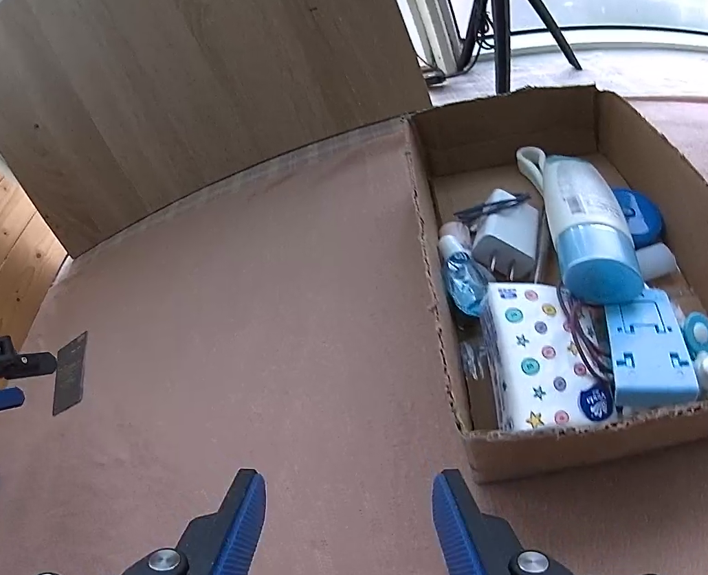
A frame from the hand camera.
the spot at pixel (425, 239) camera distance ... 213mm
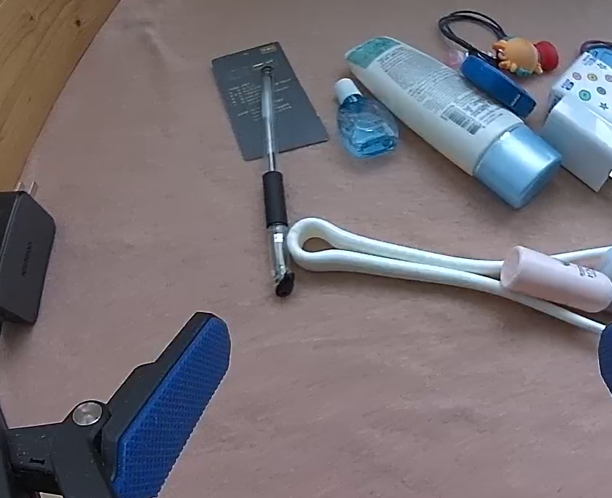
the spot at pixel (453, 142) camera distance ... 212mm
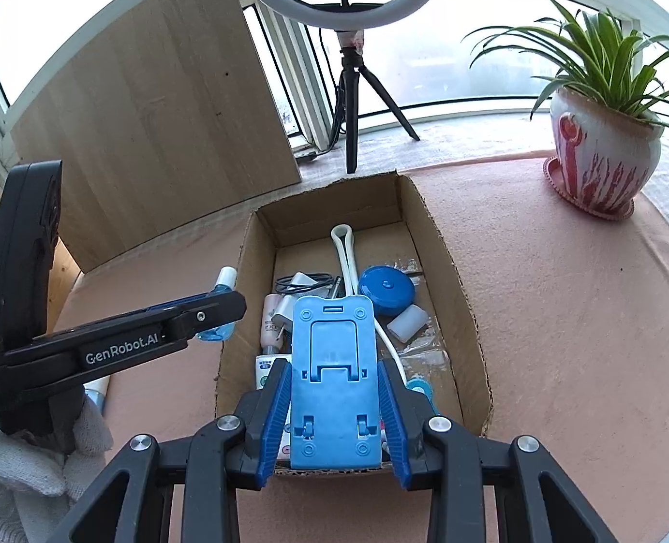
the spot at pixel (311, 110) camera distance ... 468mm
